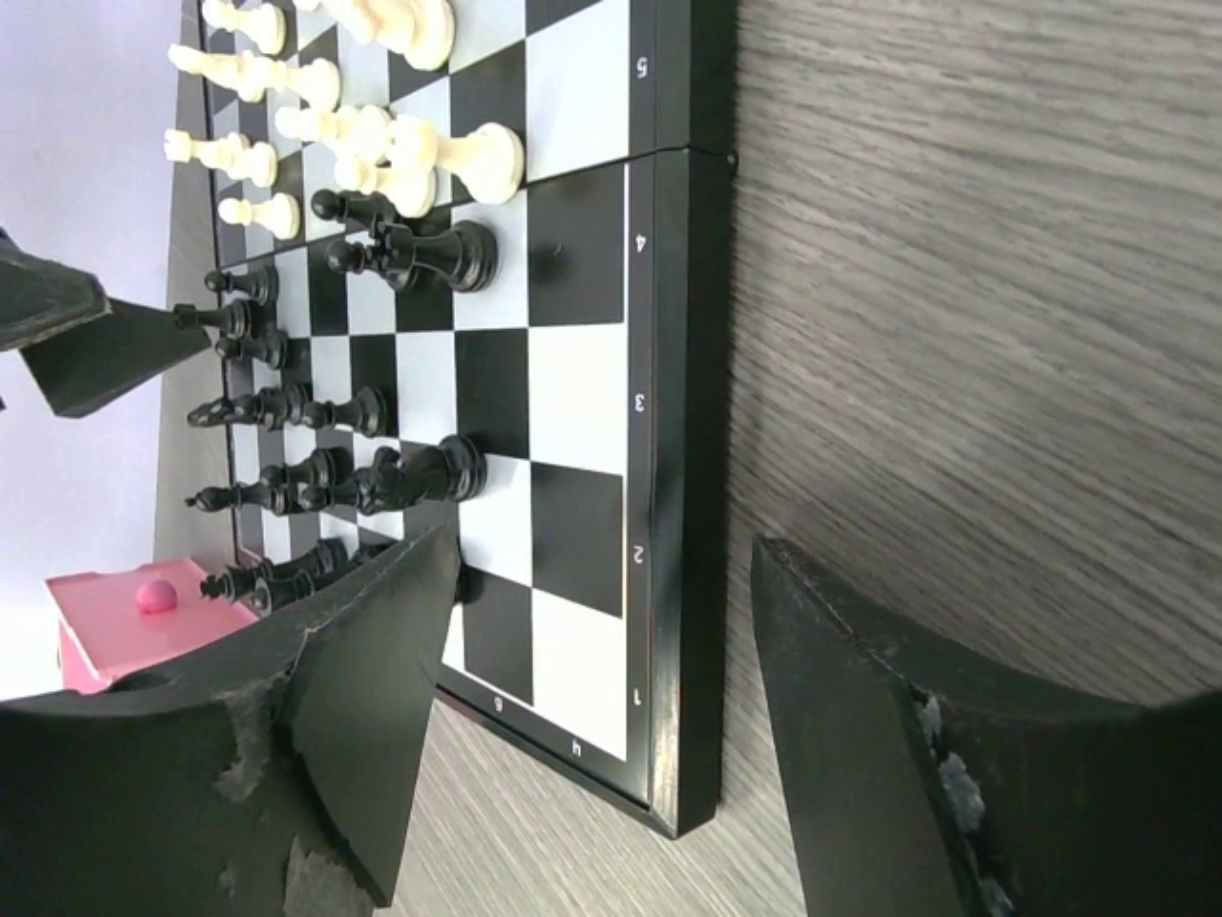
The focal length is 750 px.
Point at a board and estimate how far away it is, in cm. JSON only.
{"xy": [579, 371], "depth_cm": 16.2}
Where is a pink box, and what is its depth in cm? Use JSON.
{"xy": [111, 640], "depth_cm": 34.9}
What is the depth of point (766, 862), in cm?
15.8
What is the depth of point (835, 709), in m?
0.09
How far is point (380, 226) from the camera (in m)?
0.16
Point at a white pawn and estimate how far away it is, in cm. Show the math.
Position in the image: (277, 214)
Edges: (220, 216), (298, 216)
Size in pixels = 298 - 220 = 78 px
True size ≈ 2.5 cm
Depth = focal length × true size / size in pixels = 750 × 2.5 / 78 = 24.0 cm
